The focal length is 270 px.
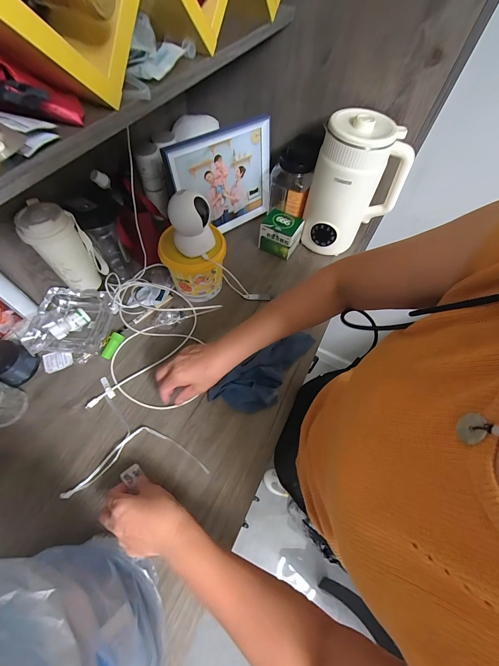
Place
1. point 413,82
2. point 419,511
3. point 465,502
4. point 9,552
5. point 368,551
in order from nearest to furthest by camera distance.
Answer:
point 465,502
point 419,511
point 368,551
point 9,552
point 413,82

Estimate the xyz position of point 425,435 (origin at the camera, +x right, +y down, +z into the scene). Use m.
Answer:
(0.136, 0.079, 0.209)

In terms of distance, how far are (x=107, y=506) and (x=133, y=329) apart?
1.075ft

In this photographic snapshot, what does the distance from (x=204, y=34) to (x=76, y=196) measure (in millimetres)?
351

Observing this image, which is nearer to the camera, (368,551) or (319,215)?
(368,551)

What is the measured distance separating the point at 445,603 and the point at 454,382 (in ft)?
0.443

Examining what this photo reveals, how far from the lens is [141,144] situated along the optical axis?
62.4cm

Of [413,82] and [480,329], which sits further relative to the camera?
[413,82]

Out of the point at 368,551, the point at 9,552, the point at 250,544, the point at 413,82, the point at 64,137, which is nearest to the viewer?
the point at 368,551

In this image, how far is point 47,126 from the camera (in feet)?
0.771

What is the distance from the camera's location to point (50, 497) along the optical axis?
1.398 feet

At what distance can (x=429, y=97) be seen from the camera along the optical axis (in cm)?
50.6

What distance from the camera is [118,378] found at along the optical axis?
528 mm

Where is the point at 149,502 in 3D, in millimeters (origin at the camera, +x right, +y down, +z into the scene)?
(-126, 213, 340)

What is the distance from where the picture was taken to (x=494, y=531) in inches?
5.85

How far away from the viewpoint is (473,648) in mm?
141

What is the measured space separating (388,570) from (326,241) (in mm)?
633

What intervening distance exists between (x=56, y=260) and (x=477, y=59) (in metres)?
0.818

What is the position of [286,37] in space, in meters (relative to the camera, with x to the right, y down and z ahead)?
(0.068, -0.538, 0.494)

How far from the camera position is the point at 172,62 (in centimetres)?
31.1

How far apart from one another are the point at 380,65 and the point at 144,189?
22.06 inches

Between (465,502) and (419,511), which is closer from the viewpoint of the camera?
(465,502)

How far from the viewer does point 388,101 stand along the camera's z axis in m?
0.537
